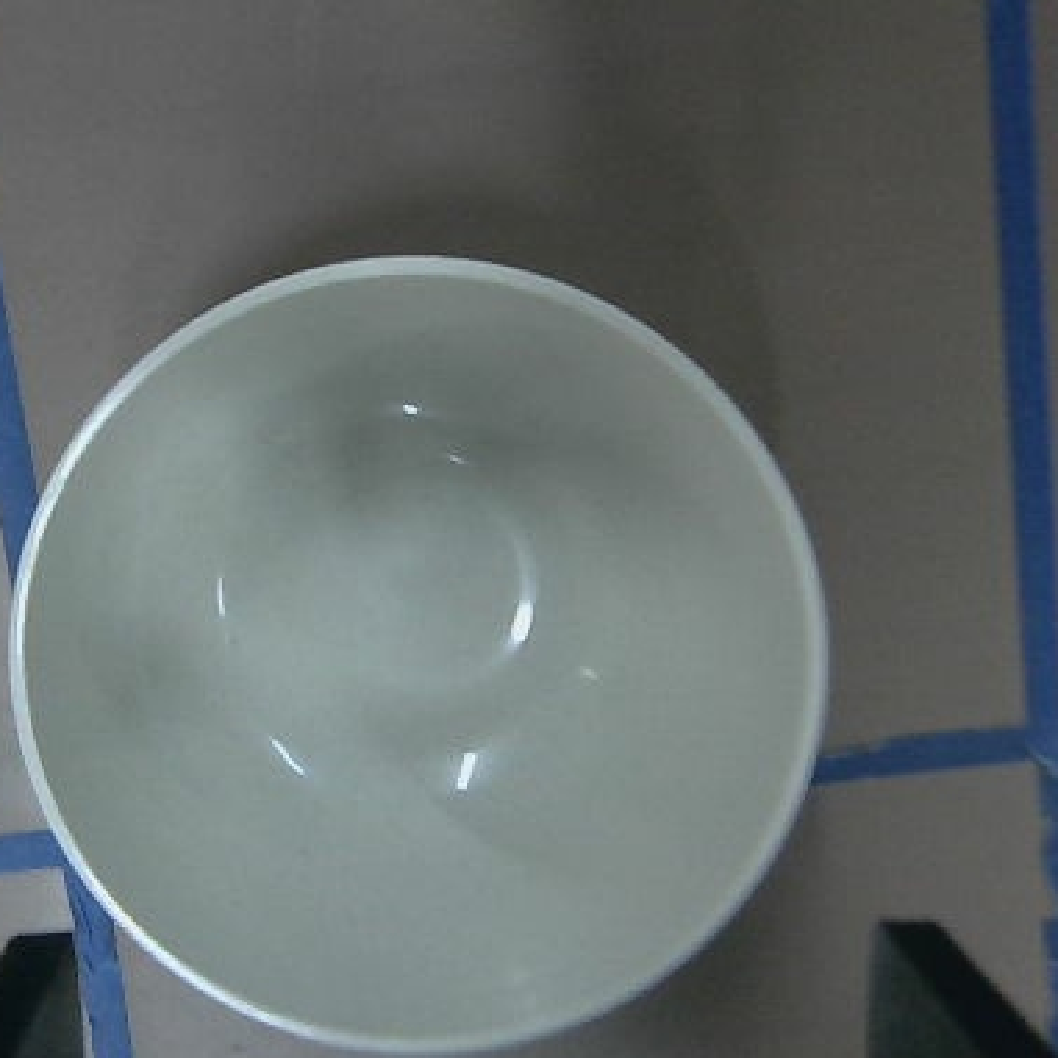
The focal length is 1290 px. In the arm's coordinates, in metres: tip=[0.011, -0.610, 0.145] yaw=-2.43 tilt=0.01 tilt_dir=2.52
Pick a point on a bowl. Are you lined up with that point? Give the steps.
Bowl: at (423, 628)
Spot straight below the gripper: (420, 653)
Gap right in the picture ≈ 0.001 m
Gap up in the picture ≈ 0.006 m
Picture right, in the arm's axes = (cos(yaw), sin(yaw)) = (cos(-2.43), sin(-2.43)) = (-0.757, -0.653)
Picture up, in the arm's axes = (-sin(yaw), cos(yaw)) = (0.653, -0.757)
Move = gap right * picture right + gap up * picture up = 0.001 * (-0.757, -0.653) + 0.006 * (0.653, -0.757) = (0.003, -0.005) m
New position = tip + move = (0.011, -0.610) + (0.003, -0.005) = (0.014, -0.615) m
Length of the move = sqrt(0.003^2 + (-0.005)^2) = 0.006 m
Lined up (within 0.02 m)? 0.006 < 0.02, so yes
